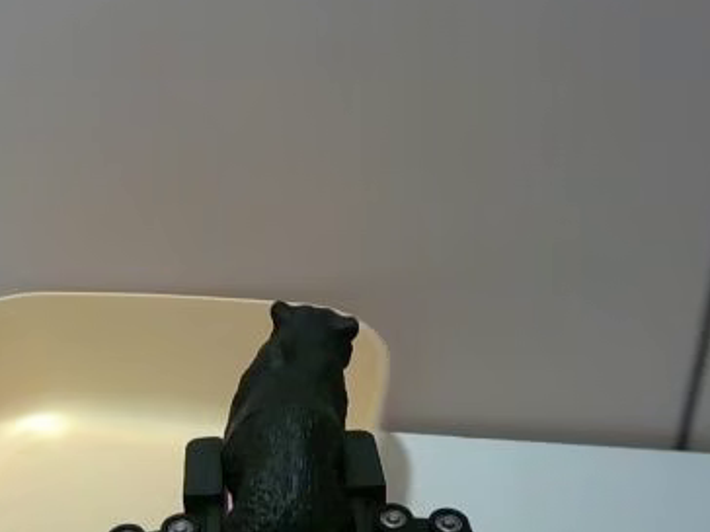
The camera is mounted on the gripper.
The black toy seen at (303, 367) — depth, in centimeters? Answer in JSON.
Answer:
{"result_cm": 17.1}
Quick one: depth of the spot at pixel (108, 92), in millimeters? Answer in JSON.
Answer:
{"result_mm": 331}
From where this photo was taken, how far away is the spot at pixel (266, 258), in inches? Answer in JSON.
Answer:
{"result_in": 14.6}
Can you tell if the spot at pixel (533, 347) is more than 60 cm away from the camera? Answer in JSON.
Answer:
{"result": false}
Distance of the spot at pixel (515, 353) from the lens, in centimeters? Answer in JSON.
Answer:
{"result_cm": 38.1}
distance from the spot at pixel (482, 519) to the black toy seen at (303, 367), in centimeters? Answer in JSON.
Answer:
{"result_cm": 22.3}
